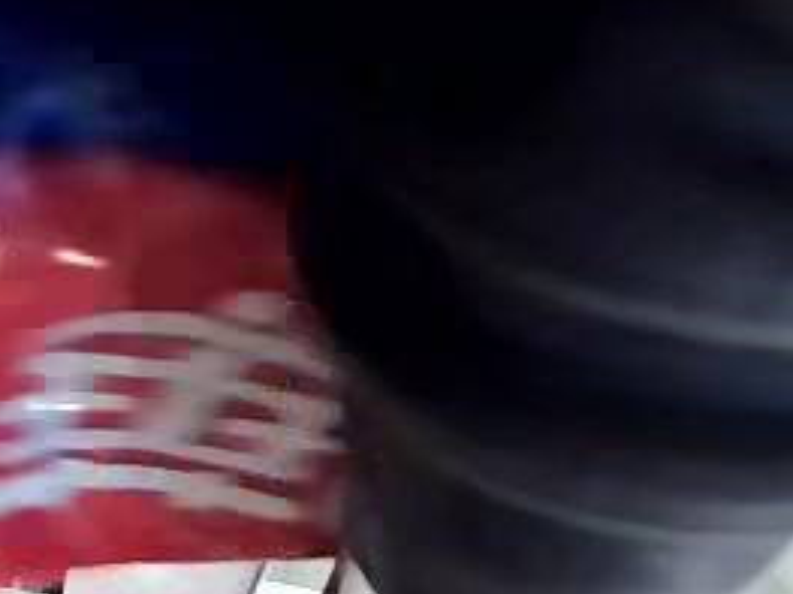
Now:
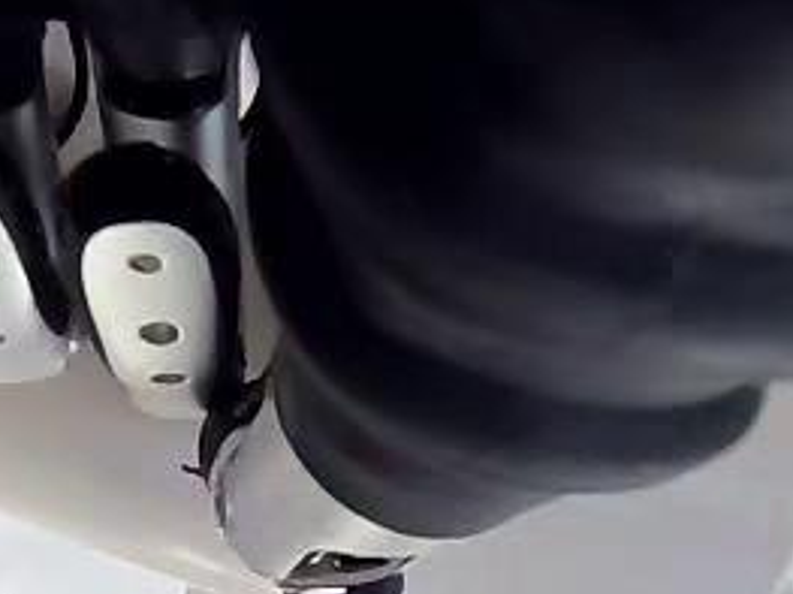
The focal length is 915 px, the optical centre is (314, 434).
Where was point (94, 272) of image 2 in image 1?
out of view
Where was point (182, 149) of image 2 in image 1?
out of view
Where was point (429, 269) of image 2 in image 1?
moved
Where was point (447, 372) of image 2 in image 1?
moved
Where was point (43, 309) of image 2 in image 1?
out of view
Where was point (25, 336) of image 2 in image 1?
out of view
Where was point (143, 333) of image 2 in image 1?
out of view
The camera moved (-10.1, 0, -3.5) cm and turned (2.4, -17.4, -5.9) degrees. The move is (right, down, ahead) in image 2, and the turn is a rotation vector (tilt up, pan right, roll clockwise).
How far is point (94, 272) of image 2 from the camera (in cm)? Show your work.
In image 1: out of view, so can't triangulate
Depth by eye ≈ 9.8 cm
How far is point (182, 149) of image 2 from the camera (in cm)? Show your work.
In image 1: out of view, so can't triangulate
Depth by eye ≈ 9.7 cm
